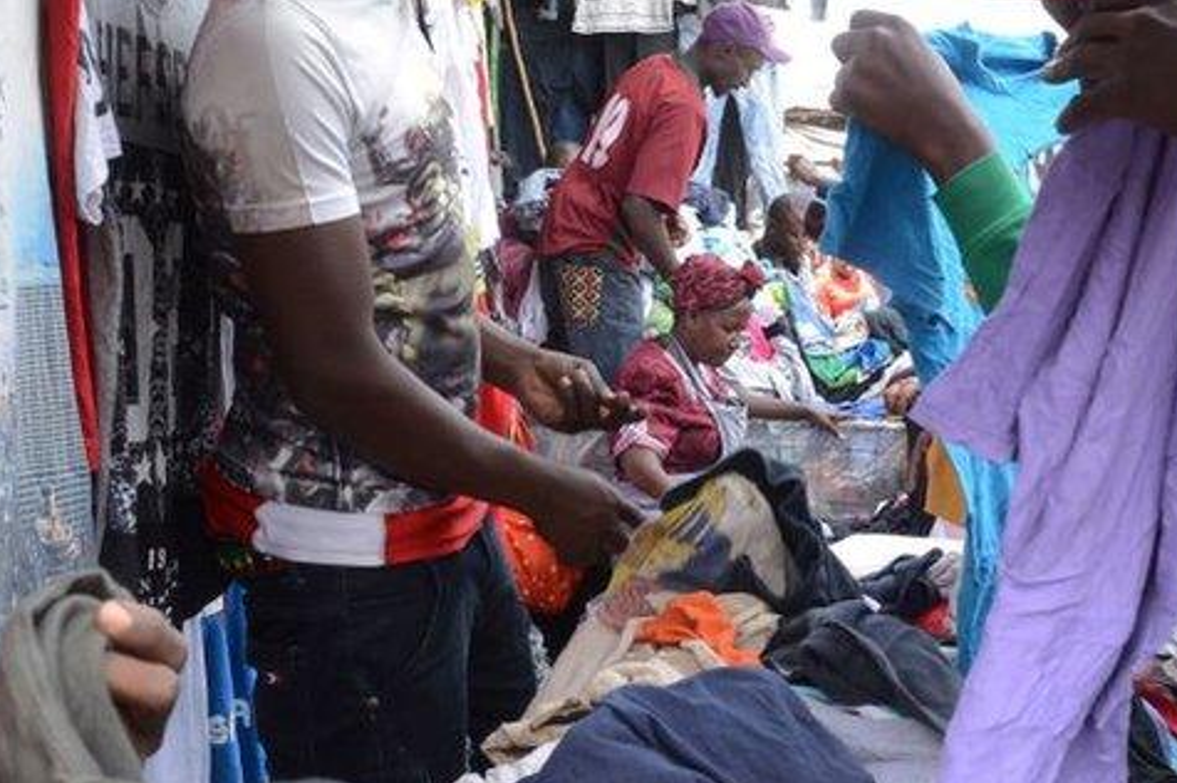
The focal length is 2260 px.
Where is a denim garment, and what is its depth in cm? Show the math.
Position in the image: (390, 670)
Endpoints: (253, 704), (529, 633)
Span in pixels = √((529 − 253)² + (704 − 633)²) = 285 px
True span ≈ 34.8 cm
Depth = focal length × true span ÷ span in pixels = 2260 × 34.8 ÷ 285 = 276.0 cm
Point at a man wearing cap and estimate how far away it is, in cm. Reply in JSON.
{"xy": [363, 310], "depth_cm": 257.3}
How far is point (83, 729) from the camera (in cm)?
147.5
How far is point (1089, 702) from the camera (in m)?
1.955
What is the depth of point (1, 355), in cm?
236.2
